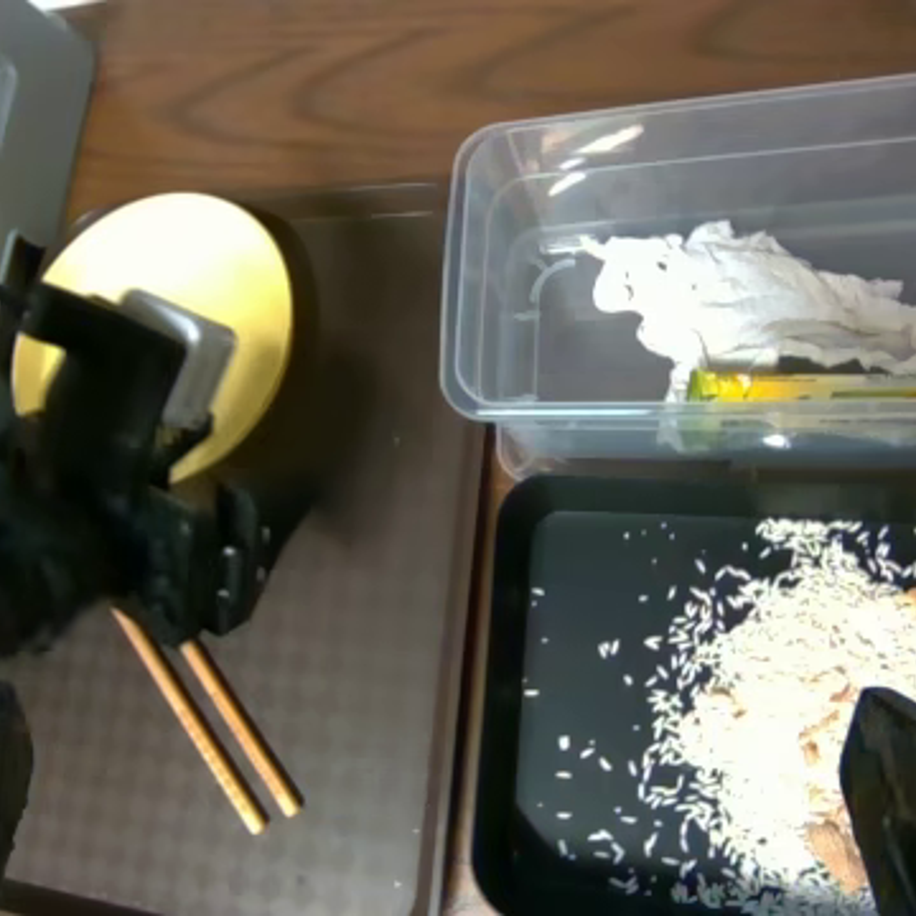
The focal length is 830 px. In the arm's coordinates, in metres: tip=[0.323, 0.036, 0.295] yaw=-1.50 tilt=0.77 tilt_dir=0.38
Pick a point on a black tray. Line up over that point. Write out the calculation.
Black tray: pixel (566, 555)
Spot straight below the gripper: (620, 721)
Offset right in the picture ~ -0.021 m
Offset up in the picture ~ 0.076 m
Picture right, in the arm's axes = (cos(yaw), sin(yaw)) = (cos(-1.50), sin(-1.50)) = (0.071, -0.997)
Picture up, in the arm's axes = (-sin(yaw), cos(yaw)) = (0.997, 0.071)
Move = offset right * picture right + offset up * picture up = -0.021 * (0.071, -0.997) + 0.076 * (0.997, 0.071) = (0.074, 0.026) m
Target = tip + move = (0.323, 0.036) + (0.074, 0.026) = (0.397, 0.062) m
Length of the move = sqrt(0.074**2 + 0.026**2) = 0.078 m
Already lined up (within 0.02 m)? 0.078 >= 0.02, so no
